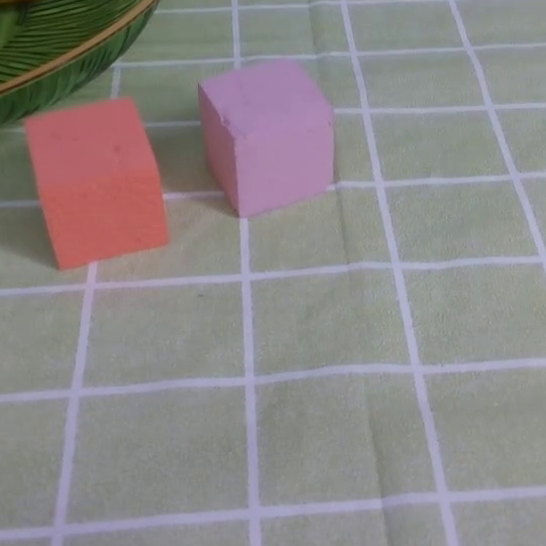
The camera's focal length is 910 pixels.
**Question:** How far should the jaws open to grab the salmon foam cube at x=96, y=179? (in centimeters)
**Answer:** 3.5 centimeters

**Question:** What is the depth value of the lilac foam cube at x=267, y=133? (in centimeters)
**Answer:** The lilac foam cube at x=267, y=133 sits about 28.7 centimeters away.

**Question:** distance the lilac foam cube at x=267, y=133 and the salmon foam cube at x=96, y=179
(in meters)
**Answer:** Around 0.055 meters, point to point.

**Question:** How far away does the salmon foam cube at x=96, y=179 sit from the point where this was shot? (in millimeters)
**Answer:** 270 millimeters.

